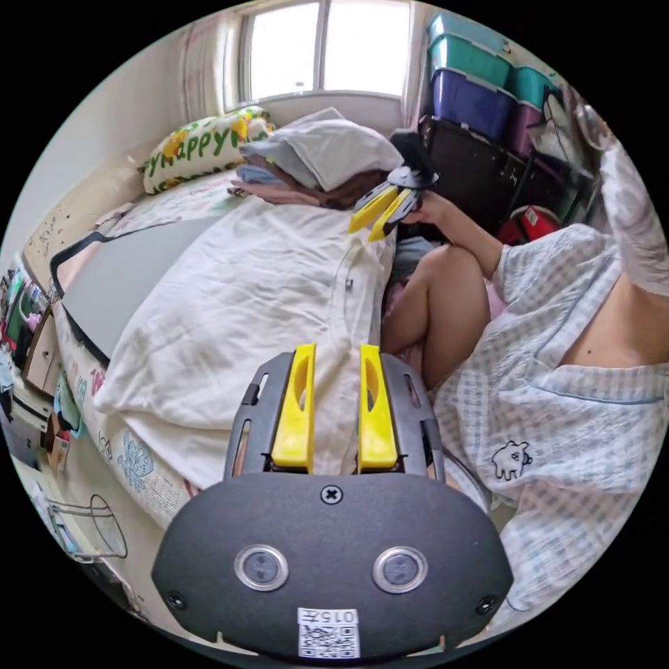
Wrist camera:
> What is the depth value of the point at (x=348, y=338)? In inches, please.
Close to 9.6 in.
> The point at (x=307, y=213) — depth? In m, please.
Somewhere near 0.387 m.
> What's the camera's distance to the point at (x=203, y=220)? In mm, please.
454 mm or so.
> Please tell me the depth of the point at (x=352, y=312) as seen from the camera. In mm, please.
Estimated at 269 mm.
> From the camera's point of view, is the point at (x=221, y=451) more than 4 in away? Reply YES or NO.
YES
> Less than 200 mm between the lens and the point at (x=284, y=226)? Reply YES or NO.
NO
